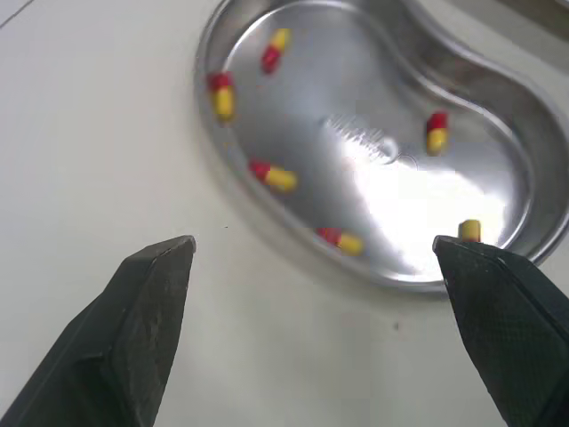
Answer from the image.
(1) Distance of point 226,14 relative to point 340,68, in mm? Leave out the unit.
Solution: 61
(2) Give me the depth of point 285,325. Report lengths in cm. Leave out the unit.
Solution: 14.5
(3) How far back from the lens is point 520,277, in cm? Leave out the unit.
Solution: 6.8
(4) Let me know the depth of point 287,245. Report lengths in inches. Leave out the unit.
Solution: 6.1
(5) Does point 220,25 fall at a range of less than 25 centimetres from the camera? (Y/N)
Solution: Y
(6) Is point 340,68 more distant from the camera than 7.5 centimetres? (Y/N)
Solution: Y
